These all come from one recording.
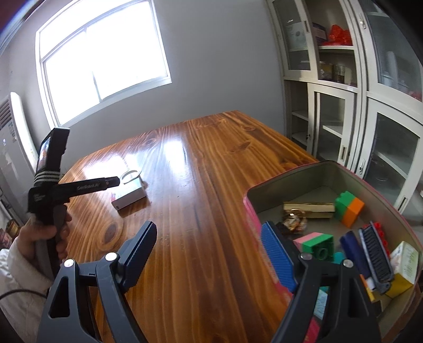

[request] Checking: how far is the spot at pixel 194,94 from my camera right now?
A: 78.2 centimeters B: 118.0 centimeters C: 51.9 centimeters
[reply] B
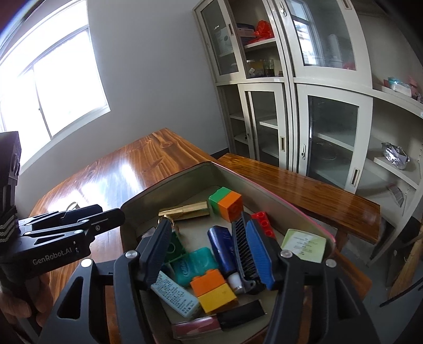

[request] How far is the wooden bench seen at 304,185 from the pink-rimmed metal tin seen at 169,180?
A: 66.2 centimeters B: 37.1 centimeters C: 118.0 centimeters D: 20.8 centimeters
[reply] A
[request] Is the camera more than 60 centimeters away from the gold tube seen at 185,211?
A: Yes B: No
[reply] B
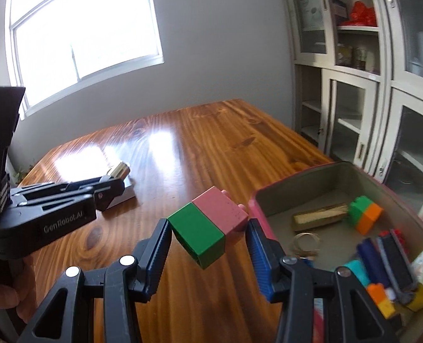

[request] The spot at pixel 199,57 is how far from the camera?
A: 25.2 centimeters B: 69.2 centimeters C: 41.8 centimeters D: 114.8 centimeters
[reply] D
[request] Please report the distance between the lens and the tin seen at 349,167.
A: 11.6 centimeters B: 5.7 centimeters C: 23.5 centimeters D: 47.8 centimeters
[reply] C
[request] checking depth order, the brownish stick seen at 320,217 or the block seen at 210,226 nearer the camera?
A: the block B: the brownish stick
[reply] A
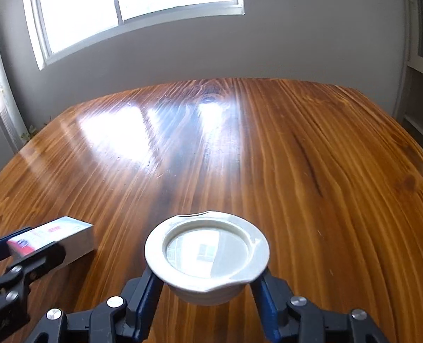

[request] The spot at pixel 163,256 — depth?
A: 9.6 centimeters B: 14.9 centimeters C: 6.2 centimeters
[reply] A
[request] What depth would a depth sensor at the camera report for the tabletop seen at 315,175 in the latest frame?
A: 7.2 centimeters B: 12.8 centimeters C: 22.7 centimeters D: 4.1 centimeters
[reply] C
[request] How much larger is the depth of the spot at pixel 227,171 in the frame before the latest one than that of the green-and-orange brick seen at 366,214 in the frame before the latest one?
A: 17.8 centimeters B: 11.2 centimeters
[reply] A
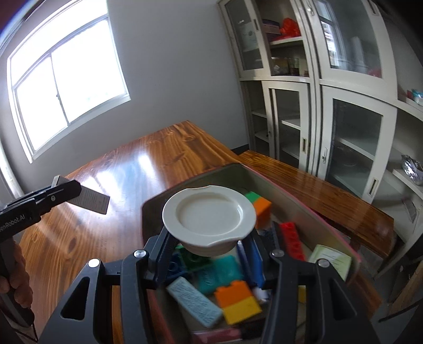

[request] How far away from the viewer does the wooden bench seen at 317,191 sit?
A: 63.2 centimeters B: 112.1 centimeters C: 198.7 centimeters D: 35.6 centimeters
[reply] A
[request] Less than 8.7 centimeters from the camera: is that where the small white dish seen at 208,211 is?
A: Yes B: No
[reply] B
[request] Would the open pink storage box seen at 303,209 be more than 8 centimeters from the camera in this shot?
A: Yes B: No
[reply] A
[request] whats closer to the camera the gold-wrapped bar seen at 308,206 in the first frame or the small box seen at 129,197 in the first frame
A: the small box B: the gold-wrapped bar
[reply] B
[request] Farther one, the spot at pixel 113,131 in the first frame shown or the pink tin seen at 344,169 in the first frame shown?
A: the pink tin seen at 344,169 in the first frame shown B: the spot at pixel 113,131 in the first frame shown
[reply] B
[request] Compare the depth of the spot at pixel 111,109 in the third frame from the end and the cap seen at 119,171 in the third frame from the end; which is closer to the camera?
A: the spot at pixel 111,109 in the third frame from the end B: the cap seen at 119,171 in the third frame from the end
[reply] B
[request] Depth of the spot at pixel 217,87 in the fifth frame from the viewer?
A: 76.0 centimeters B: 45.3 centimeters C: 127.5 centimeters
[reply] C
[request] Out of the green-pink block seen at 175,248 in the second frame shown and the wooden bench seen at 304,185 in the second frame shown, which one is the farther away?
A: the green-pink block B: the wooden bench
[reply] B
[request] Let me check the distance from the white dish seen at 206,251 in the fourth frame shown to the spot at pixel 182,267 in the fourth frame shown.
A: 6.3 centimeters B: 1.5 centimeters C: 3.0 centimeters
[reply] B
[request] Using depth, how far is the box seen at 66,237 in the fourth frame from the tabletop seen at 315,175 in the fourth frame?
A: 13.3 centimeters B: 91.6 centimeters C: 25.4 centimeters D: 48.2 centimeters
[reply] C
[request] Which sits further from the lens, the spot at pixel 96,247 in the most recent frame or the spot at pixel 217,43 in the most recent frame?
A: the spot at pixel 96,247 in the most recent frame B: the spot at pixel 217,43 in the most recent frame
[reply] B
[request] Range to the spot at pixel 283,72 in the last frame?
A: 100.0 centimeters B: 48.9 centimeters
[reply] A
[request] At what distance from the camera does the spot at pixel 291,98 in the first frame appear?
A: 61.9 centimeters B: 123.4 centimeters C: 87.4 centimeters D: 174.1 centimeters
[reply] B
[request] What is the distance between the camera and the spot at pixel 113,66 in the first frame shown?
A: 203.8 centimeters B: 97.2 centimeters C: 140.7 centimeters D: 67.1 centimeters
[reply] B
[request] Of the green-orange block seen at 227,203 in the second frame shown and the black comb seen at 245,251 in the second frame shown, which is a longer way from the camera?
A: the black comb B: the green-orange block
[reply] B
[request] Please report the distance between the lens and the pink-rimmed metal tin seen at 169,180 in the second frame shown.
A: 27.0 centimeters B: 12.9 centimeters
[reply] A
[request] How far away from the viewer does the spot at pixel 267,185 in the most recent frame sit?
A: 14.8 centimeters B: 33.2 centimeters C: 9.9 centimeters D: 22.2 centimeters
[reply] D
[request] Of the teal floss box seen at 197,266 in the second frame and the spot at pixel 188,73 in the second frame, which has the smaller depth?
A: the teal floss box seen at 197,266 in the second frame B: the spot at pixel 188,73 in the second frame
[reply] A
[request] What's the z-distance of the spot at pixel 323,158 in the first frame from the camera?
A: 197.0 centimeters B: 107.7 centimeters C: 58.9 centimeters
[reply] B
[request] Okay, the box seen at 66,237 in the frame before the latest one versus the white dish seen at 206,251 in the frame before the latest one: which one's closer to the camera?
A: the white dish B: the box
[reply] A
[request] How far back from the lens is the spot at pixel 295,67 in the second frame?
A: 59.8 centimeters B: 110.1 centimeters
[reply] A
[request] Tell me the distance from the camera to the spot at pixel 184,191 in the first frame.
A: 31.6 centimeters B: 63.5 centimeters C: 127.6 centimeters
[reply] A
